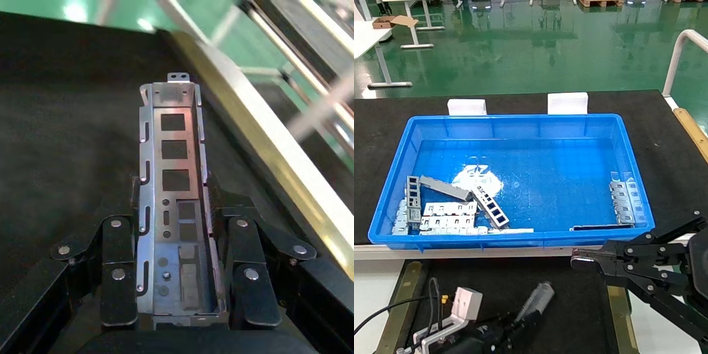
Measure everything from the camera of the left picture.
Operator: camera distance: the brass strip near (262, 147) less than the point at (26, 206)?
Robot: no
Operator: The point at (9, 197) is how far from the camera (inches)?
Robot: 7.7 inches
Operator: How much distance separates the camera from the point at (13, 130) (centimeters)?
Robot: 22.2 centimeters
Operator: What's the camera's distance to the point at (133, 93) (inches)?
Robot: 12.6 inches
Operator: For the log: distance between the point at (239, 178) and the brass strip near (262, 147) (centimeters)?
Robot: 7.2 centimeters
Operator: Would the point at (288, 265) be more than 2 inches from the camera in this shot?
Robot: yes
